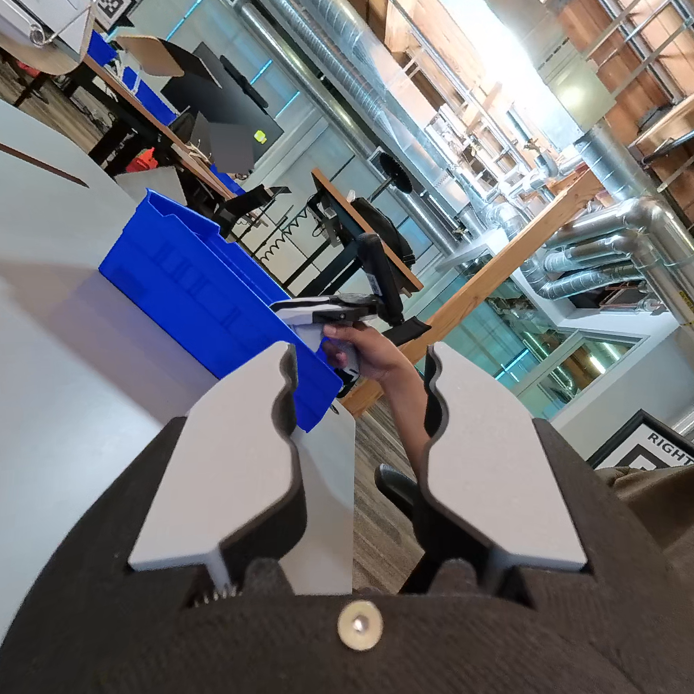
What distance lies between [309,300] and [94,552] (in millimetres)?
468

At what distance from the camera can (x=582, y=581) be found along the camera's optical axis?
0.179 ft

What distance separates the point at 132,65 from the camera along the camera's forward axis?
2406 mm

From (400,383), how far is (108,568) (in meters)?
0.45

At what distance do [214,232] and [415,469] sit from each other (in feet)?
1.50

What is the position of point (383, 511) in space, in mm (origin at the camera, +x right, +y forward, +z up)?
(275, 2543, -1165)

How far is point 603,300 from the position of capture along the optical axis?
152.77 inches

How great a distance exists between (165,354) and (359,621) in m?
0.38

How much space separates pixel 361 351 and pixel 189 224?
0.28 metres

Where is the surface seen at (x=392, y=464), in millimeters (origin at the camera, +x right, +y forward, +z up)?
(489, 3714, -1212)

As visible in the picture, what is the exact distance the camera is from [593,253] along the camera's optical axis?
2.82 m

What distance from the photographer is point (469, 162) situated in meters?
4.64

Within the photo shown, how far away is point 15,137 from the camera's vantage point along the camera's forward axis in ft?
1.76

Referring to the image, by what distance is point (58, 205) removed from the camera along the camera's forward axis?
0.47 meters

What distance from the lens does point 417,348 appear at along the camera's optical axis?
117.80 inches

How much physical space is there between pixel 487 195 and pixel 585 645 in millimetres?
4978

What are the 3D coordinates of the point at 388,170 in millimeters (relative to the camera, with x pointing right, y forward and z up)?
(381, 3302, 1506)

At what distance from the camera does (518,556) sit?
0.192 feet
